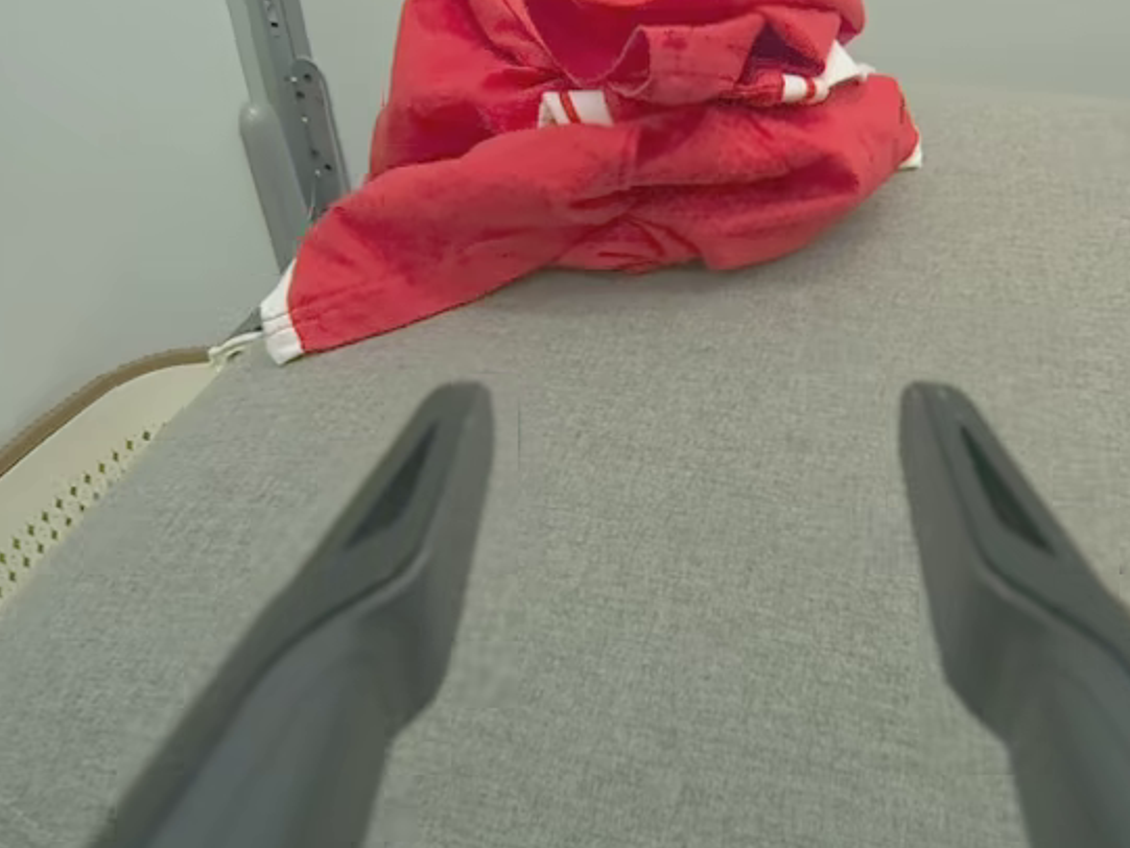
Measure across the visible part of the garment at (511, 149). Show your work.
Actual span ~ 22.3 cm
Edges: (305, 238), (862, 0)
Span in the image = sqrt((862 - 305)**2 + (238 - 0)**2) = 606 px
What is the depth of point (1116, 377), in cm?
31.9
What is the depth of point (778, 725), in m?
0.239
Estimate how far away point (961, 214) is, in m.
0.406
